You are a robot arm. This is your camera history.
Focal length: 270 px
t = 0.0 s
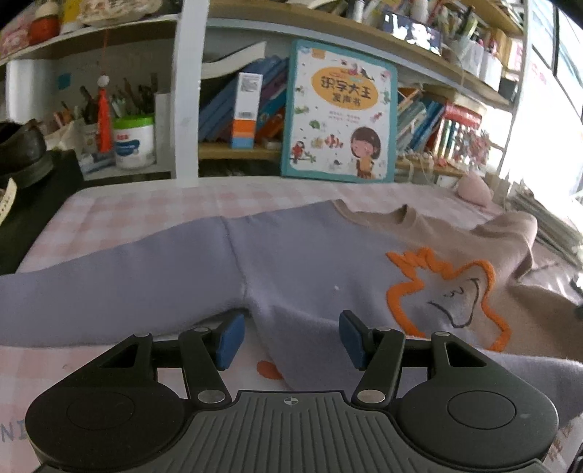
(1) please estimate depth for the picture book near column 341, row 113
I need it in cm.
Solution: 47.3 centimetres.
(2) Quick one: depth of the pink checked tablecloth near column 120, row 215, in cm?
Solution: 31.0 centimetres.
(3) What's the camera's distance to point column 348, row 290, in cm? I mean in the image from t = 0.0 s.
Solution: 23.7 centimetres.
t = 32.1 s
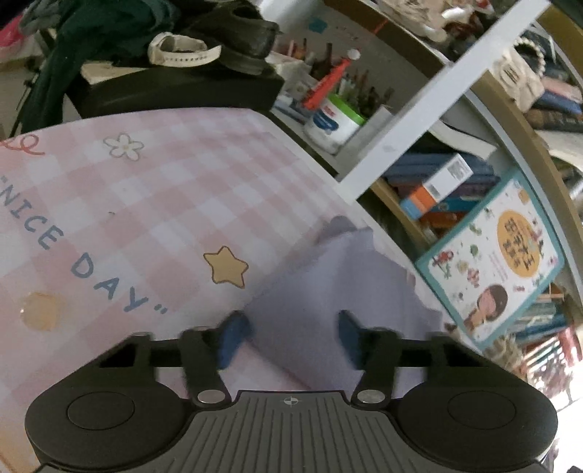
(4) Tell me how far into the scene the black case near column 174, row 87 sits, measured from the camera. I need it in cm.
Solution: 25.0 centimetres.
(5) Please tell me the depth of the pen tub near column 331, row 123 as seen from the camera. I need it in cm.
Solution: 45.9 centimetres.
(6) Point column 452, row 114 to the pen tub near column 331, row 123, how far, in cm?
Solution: 34.3 centimetres.
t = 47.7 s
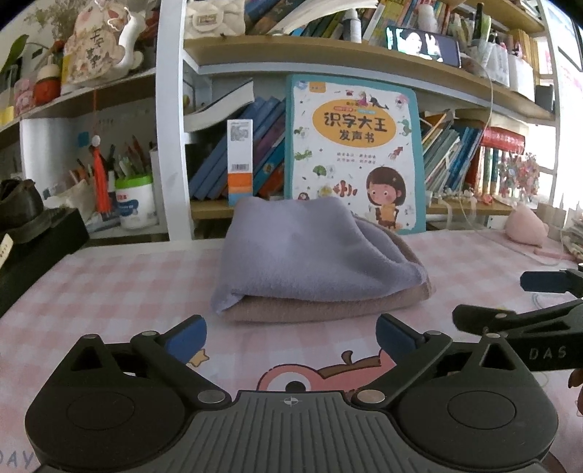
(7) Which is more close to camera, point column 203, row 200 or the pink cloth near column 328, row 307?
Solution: The pink cloth near column 328, row 307.
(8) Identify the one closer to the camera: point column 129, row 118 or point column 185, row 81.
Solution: Point column 185, row 81.
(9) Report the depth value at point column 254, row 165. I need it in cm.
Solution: 47.0 centimetres.
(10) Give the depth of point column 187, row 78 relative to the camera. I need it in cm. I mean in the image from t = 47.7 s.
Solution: 44.3 centimetres.
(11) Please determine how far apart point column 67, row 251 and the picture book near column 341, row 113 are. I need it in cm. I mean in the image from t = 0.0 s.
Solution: 50.2 centimetres.
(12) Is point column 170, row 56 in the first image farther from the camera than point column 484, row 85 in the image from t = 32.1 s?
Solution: Yes.
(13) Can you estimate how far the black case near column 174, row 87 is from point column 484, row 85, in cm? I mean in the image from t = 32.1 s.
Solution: 47.5 centimetres.
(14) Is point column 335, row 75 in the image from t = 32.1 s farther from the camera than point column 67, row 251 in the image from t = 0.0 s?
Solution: Yes.
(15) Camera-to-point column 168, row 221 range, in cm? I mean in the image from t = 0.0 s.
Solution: 31.1 centimetres.
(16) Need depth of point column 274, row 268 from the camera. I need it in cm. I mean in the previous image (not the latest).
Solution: 21.9 centimetres.
